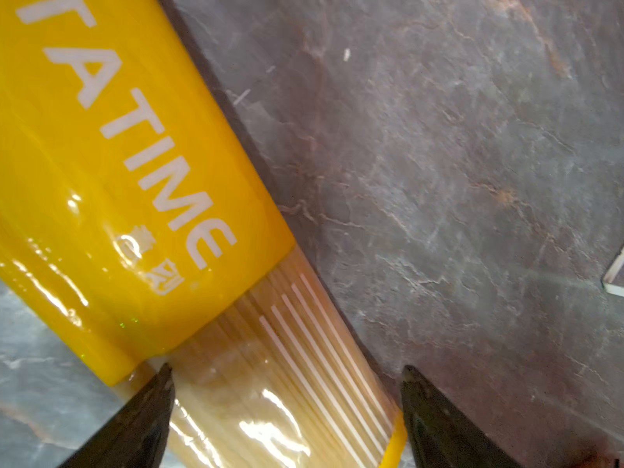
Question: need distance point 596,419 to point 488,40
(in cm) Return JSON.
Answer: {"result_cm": 35.2}

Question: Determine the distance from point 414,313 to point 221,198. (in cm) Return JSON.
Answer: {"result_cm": 13.5}

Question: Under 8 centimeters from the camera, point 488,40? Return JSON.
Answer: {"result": false}

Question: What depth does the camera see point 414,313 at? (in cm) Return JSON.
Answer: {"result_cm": 16.7}

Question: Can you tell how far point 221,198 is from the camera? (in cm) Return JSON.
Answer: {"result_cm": 8.8}

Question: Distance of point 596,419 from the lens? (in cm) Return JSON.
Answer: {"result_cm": 29.1}

